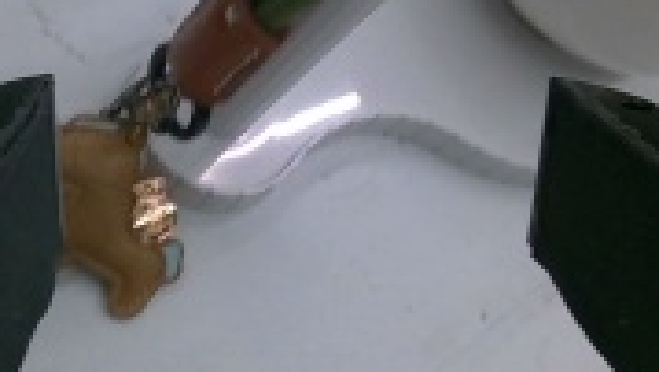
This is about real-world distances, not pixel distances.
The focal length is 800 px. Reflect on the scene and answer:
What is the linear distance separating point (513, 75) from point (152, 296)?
0.16 m

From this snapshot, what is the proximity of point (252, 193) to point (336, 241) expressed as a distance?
0.123ft

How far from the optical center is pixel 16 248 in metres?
0.08

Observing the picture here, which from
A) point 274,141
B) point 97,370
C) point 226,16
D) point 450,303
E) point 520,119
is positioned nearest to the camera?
point 226,16

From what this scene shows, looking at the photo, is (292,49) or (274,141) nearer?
(292,49)

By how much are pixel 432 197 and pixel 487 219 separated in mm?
23

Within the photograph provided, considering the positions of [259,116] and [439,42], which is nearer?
[259,116]

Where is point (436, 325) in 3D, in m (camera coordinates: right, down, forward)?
(0.033, 0.044, 0.272)

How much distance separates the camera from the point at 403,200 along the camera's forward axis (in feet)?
0.92

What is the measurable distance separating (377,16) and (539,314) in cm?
11.7

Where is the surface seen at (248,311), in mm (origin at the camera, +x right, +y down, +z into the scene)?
(-25, 37, 242)

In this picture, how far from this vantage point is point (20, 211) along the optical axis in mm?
84

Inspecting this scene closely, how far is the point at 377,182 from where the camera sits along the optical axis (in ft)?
0.91

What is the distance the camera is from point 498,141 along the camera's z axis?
0.959ft

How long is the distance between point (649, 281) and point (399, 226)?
189 mm

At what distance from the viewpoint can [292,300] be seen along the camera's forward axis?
250 mm

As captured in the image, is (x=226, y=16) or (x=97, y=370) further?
(x=97, y=370)

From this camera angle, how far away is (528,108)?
304 millimetres

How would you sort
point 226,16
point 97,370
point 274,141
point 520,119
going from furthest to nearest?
point 520,119 > point 274,141 > point 97,370 > point 226,16

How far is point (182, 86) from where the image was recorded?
19.9cm

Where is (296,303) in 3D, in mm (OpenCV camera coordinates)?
(-11, 35, 251)

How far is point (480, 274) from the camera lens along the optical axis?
287 millimetres
